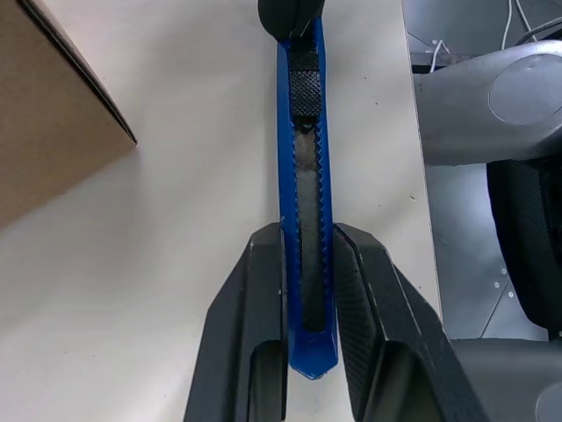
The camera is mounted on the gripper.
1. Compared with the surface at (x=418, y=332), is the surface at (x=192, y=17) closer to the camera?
no
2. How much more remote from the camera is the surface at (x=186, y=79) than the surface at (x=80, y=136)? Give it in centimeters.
3.3
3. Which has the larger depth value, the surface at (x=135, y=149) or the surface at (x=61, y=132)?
surface at (x=135, y=149)
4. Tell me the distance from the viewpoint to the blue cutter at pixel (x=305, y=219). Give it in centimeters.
9.7
